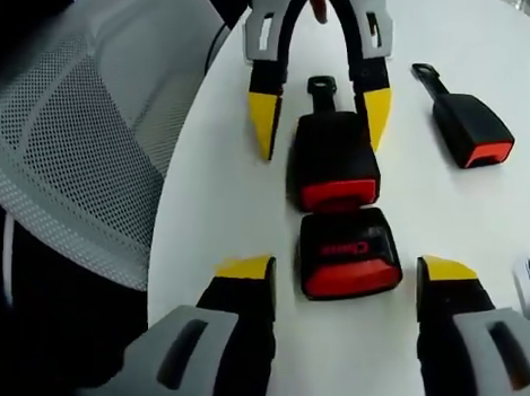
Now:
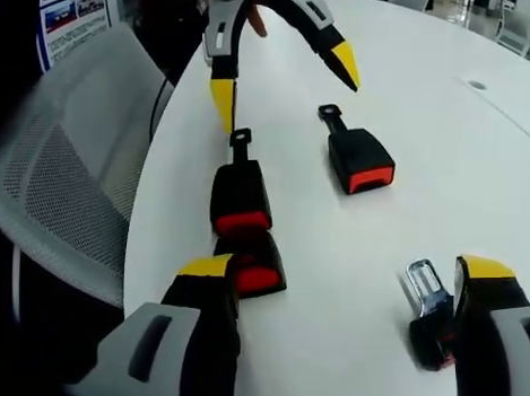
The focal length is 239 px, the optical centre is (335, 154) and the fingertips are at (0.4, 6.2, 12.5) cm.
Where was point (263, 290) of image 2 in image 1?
[376, 289]
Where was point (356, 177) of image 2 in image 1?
[477, 150]
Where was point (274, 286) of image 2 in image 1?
[388, 282]
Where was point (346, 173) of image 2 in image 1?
[467, 143]
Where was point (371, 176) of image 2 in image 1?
[490, 151]
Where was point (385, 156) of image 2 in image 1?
[504, 130]
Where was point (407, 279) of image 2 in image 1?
[524, 274]
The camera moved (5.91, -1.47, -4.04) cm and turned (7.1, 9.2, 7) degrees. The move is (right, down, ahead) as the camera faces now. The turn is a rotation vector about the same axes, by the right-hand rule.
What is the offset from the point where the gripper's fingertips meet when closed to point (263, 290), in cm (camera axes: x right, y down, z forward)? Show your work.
Match in image 1: (376, 289)
Lens distortion: too large to triangulate
Depth ≈ 14.3 cm
Right of the camera ≈ -5.1 cm
Down from the camera ≈ 9.6 cm
From the fingertips = (right, down, depth) − fingertips = (-5.1, 9.6, 14.3) − (0.4, 6.2, 12.5) = (-5.5, 3.4, 1.8) cm
Between the fingers? no
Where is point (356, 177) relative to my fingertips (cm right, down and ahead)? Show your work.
Match in image 1: (477, 150)
Lens distortion: too large to triangulate
Depth ≈ 20.7 cm
Right of the camera = (x − centre x) × depth / focal length = (356 − 335) × 20.7 / 239 = 1.8 cm
Down from the camera = (y − centre y) × depth / focal length = (177 − 154) × 20.7 / 239 = 2.0 cm
From the fingertips = (right, down, depth) − fingertips = (1.8, 2.0, 20.7) − (0.4, 6.2, 12.5) = (1.4, -4.2, 8.2) cm
Between the fingers? no
